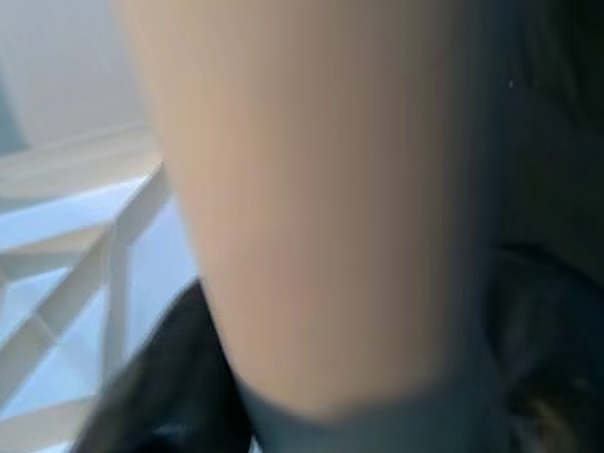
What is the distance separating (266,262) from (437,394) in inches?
1.11

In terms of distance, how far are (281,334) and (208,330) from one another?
1.2 cm

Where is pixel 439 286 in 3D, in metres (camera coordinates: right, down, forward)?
(0.016, 0.007, 0.060)

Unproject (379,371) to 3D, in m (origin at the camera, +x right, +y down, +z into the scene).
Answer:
(0.009, 0.017, 0.062)

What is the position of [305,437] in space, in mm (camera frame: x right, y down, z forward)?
(0, 28, 70)

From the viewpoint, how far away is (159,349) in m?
0.068

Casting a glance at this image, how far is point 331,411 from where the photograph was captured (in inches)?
2.59

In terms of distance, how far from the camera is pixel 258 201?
56mm

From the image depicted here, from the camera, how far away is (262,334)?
6.2cm

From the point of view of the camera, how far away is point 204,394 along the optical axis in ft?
0.208

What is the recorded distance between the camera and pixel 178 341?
6.8cm

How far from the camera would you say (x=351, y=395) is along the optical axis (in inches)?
2.52

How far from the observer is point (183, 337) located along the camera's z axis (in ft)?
0.225

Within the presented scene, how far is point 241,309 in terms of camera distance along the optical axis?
63mm

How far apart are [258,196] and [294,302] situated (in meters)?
0.012

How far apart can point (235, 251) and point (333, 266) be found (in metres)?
0.012
